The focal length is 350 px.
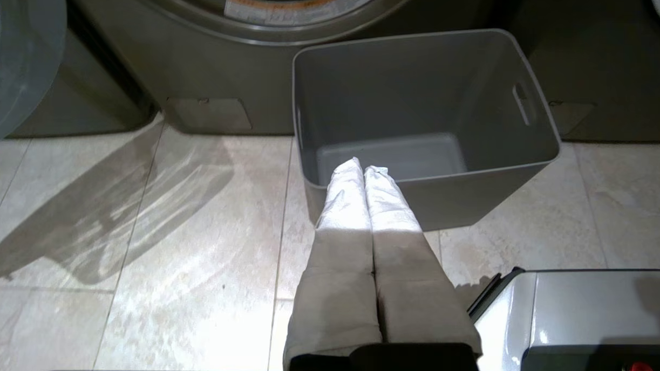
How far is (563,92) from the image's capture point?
2.190 ft

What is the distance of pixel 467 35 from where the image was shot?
58.1cm

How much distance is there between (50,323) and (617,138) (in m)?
1.26

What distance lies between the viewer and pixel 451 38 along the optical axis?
583 mm

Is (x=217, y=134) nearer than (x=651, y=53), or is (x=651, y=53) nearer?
(x=651, y=53)

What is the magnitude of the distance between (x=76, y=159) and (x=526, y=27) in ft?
3.25

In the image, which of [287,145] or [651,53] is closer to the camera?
[651,53]

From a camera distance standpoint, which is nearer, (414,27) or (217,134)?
(414,27)

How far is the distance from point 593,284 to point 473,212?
22.7cm

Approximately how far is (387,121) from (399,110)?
0.129 ft

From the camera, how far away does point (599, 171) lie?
0.78m

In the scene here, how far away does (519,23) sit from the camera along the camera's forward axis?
1.866 ft

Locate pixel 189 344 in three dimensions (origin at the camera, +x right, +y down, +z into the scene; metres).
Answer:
(-0.265, 0.301, 0.657)

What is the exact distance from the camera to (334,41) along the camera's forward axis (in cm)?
59.0

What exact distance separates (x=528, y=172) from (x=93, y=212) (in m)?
0.87

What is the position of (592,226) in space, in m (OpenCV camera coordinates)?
(0.550, 0.087, 0.731)

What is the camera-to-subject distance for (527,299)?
1.512 feet

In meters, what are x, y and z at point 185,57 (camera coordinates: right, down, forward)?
(-0.255, -0.227, 0.628)

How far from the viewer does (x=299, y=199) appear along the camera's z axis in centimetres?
78.6

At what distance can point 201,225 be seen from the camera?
2.514 feet

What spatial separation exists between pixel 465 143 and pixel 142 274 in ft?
2.44
